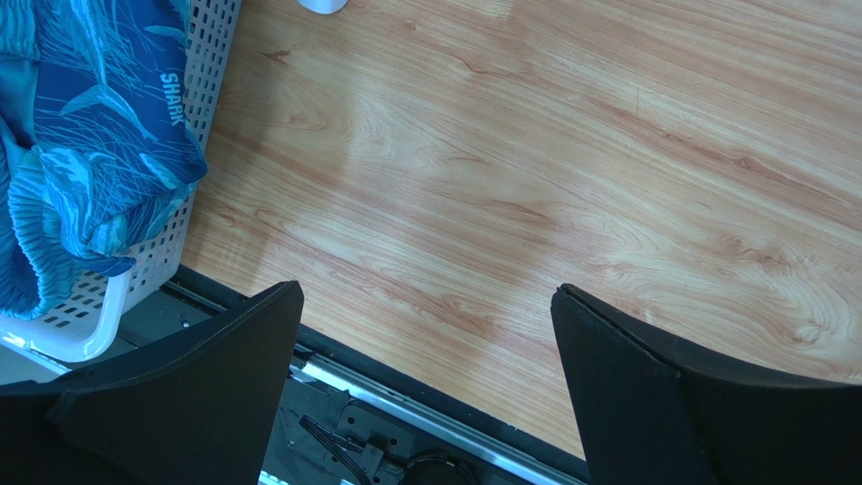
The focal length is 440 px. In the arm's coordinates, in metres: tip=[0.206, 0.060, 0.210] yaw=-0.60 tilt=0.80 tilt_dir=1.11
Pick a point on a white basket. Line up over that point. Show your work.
White basket: pixel (73, 334)
Going straight down, the gripper lands at: (464, 240)
Gap right in the picture ≈ -0.269 m
Gap up in the picture ≈ -0.059 m
Picture right, in the arm's axes = (cos(yaw), sin(yaw)) = (cos(-0.60), sin(-0.60)) = (0.825, -0.565)
Picture up, in the arm's axes = (-sin(yaw), cos(yaw)) = (0.565, 0.825)
Move = gap right × picture right + gap up × picture up = -0.269 × (0.825, -0.565) + (-0.059) × (0.565, 0.825) = (-0.255, 0.103) m
Target = tip + move = (0.206, 0.060) + (-0.255, 0.103) = (-0.049, 0.163) m
Length of the move = √((-0.255)² + 0.103²) = 0.275 m
Lined up to begin with (within 0.02 m)? 0.275 ≥ 0.02, so no
